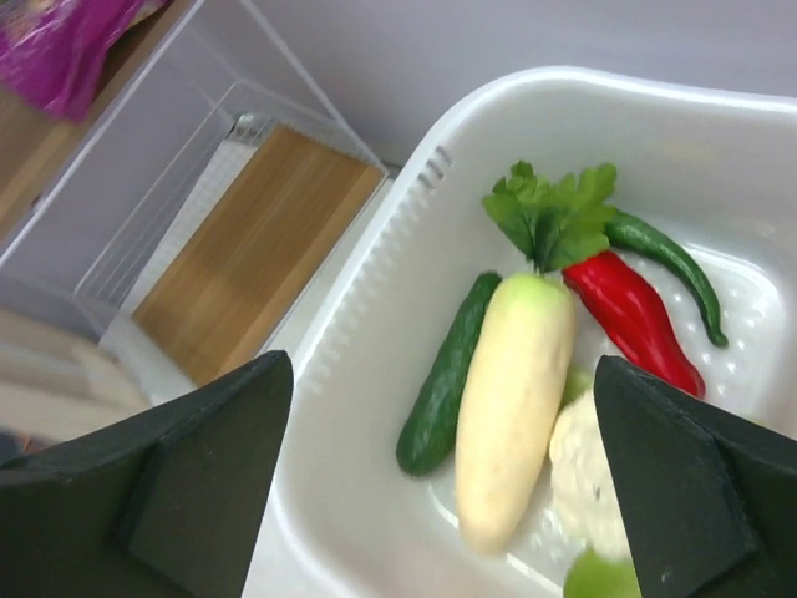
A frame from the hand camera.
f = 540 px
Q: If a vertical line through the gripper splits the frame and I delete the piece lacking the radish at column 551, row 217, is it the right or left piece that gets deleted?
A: left
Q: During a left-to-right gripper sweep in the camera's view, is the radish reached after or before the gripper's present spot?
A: after
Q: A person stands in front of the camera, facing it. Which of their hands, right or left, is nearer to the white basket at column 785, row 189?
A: left
